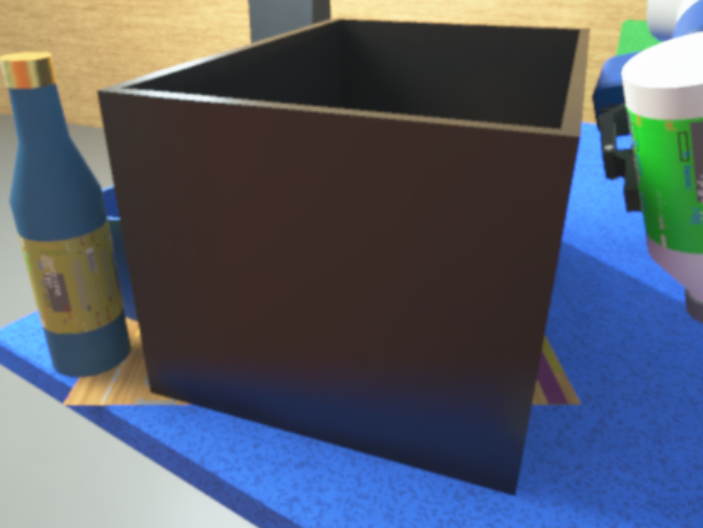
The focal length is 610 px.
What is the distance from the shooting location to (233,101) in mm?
318

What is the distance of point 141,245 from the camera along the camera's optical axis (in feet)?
1.255

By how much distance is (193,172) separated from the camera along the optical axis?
343 mm

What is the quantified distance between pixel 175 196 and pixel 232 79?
146 mm

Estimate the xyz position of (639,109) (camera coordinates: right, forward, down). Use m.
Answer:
(0.129, 0.274, -0.069)

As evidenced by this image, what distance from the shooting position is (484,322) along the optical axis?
32.3cm

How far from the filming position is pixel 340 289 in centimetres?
34.5

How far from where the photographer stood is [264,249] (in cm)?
35.1

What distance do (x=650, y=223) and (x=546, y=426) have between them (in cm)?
17.4

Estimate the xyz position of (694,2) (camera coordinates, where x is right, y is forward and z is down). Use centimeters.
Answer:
(25.9, 46.0, -19.8)

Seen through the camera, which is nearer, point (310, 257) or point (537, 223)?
point (537, 223)

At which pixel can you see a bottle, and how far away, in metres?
(63, 227), 0.403 metres

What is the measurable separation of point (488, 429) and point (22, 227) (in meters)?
0.326

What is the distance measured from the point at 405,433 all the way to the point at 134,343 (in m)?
0.247

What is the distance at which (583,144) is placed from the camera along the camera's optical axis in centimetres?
98.4

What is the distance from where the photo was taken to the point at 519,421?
1.128 feet
